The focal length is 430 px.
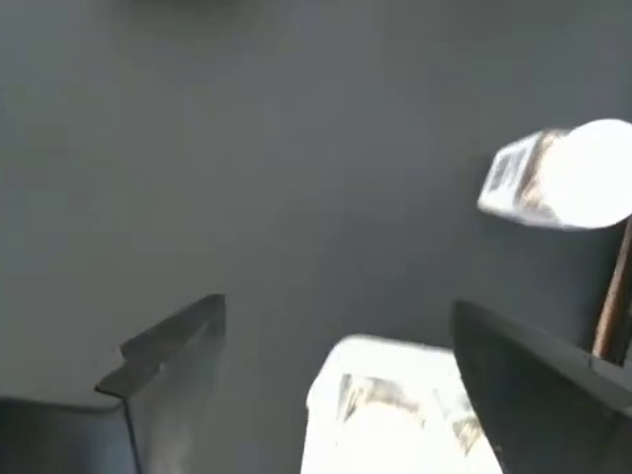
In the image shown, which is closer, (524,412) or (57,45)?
(524,412)

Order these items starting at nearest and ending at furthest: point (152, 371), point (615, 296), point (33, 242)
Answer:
point (152, 371) → point (615, 296) → point (33, 242)

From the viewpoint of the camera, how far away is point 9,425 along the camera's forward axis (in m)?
0.04

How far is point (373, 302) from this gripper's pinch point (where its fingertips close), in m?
0.21

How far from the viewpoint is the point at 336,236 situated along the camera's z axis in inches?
12.49

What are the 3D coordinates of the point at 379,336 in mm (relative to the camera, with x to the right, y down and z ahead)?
(47, 74, 320)

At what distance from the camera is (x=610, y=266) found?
30.6cm

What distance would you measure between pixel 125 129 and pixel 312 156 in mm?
145

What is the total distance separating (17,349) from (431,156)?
0.36 metres

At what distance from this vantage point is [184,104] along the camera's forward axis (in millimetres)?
318

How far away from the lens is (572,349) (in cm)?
7.9

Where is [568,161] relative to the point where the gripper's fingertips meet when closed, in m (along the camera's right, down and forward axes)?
(0.105, -0.053, 0.083)

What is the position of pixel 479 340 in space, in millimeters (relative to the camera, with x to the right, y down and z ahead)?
(35, 22, 93)

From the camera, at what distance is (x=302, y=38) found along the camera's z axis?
12.20 inches

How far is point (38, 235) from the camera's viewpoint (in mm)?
332

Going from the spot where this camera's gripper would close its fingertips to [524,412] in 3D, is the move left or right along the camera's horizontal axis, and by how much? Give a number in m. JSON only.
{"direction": "right", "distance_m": 0.032}

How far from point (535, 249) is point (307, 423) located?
0.697 feet

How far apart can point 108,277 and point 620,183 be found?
1.093 feet

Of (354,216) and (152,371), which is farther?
(354,216)

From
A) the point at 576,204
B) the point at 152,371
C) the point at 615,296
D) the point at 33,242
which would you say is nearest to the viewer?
the point at 152,371

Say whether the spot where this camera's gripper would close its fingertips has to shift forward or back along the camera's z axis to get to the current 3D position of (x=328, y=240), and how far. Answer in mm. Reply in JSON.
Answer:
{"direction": "forward", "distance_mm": 209}

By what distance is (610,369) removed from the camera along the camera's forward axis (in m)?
0.07

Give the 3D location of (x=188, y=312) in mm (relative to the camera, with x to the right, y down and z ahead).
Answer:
(-27, 16, 90)

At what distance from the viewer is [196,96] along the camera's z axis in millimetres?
317

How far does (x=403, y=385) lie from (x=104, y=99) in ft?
0.97

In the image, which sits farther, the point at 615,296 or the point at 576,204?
the point at 615,296

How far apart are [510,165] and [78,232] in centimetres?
31.3
